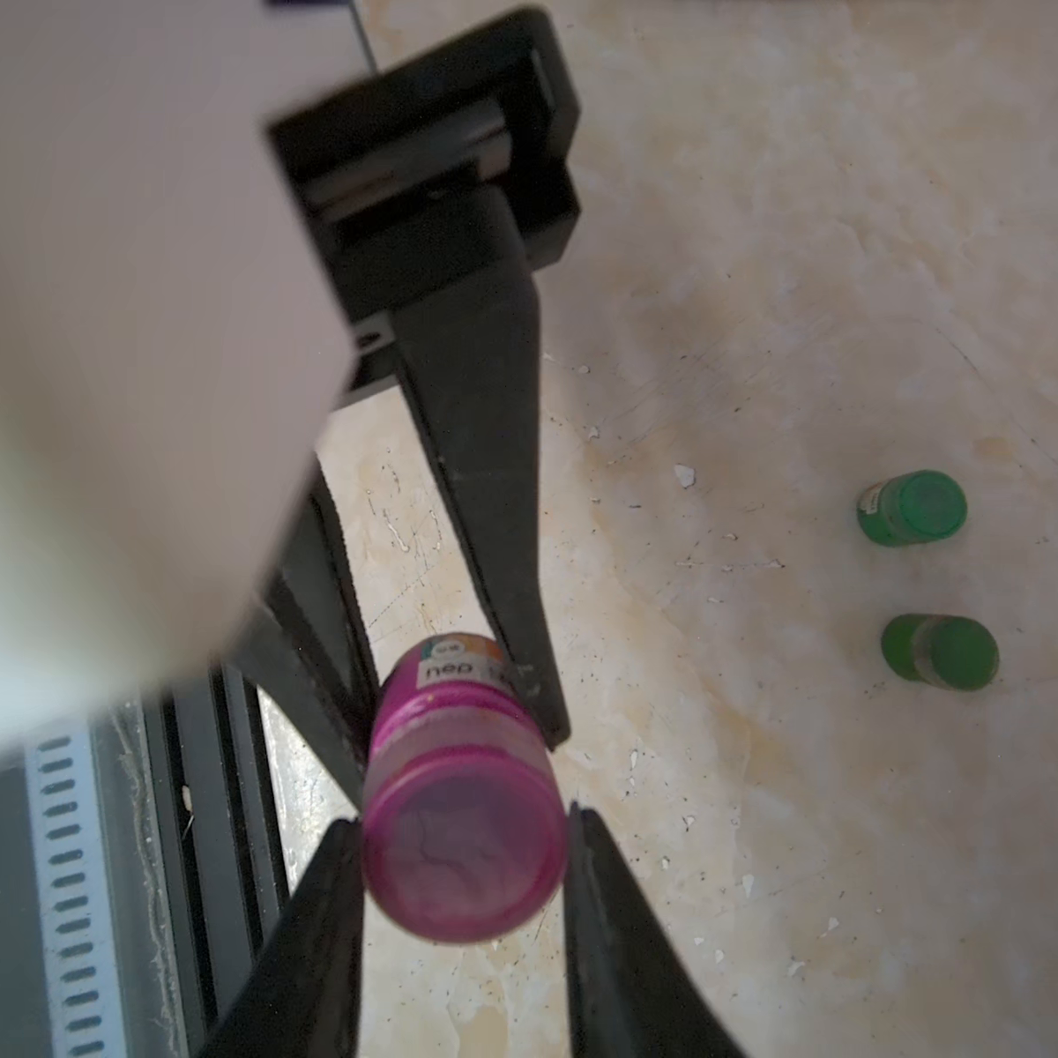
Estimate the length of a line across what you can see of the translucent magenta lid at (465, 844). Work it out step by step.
Actual size: about 3.1 cm
Opposite edges: (465, 747), (465, 942)
Apparent size = 942 - 747 = 195 px
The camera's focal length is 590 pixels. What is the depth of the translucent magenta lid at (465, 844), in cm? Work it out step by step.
Distance from the camera = focal length * actual size / apparent size = 590 * 3.1 / 195 = 9.4 cm
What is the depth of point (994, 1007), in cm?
28.8
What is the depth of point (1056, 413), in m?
0.329
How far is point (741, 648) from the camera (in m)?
0.318
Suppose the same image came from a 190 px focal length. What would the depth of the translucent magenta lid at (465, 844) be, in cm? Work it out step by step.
Distance from the camera = focal length * actual size / apparent size = 190 * 3.1 / 195 = 3.0 cm
